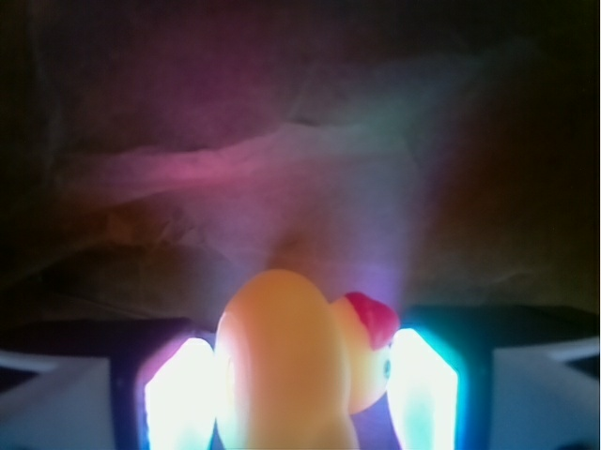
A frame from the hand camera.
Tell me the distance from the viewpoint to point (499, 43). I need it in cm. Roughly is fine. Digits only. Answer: 8
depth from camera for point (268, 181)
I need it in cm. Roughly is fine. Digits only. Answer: 9
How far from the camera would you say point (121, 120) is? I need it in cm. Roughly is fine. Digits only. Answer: 9
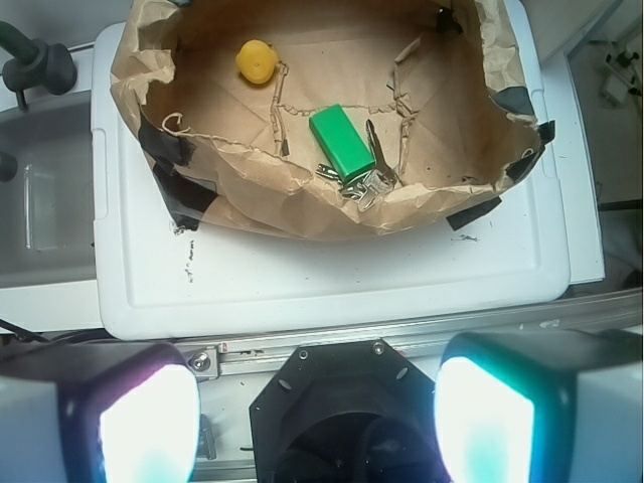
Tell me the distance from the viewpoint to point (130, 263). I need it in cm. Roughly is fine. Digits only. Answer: 29
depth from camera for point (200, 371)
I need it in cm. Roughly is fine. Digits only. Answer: 28
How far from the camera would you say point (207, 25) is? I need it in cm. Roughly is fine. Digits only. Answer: 28
